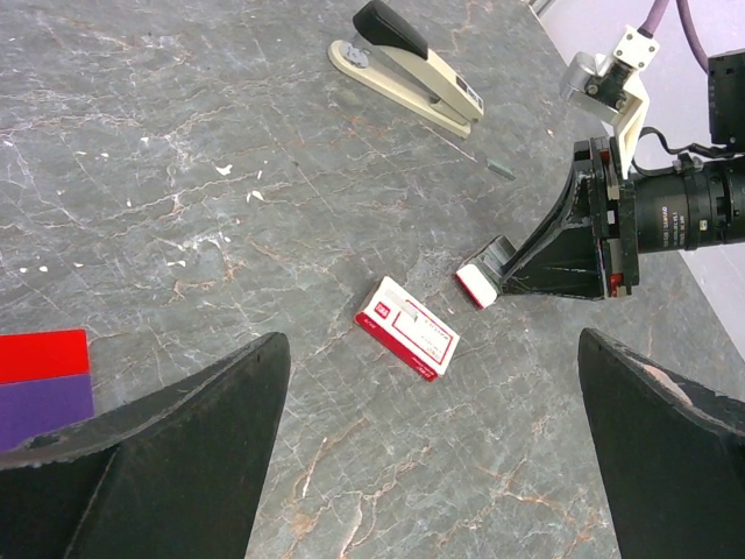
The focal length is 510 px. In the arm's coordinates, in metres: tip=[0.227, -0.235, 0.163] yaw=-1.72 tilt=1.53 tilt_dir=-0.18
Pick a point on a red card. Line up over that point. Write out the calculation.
Red card: at (37, 355)
Going straight down, the gripper lands at: (259, 469)
Offset right in the image ~ -0.102 m
Offset up in the image ~ 0.018 m
Image right, in the arm's axes = (cos(yaw), sin(yaw)) = (cos(-1.72), sin(-1.72)) = (-0.149, -0.989)
Image up, in the arm's axes = (-sin(yaw), cos(yaw)) = (0.989, -0.149)
Move = offset right * image right + offset up * image up = -0.102 * (-0.149, -0.989) + 0.018 * (0.989, -0.149) = (0.033, 0.098) m
Target = tip + move = (0.227, -0.235) + (0.033, 0.098) = (0.260, -0.137) m
Length of the move = sqrt(0.033**2 + 0.098**2) = 0.103 m
Lined up before the move (within 0.02 m)? 0.103 >= 0.02, so no
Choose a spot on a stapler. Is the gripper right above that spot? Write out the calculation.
Stapler: at (388, 57)
Going straight down, the gripper lands at: (259, 469)
Offset right in the image ~ 0.035 m
Offset up in the image ~ 0.373 m
Image right, in the arm's axes = (cos(yaw), sin(yaw)) = (cos(-1.72), sin(-1.72)) = (-0.149, -0.989)
Image up, in the arm's axes = (-sin(yaw), cos(yaw)) = (0.989, -0.149)
Move = offset right * image right + offset up * image up = 0.035 * (-0.149, -0.989) + 0.373 * (0.989, -0.149) = (0.364, -0.090) m
Target = tip + move = (0.227, -0.235) + (0.364, -0.090) = (0.591, -0.325) m
Length of the move = sqrt(0.364**2 + (-0.090)**2) = 0.375 m
Lined up (within 0.02 m)? 0.375 >= 0.02, so no
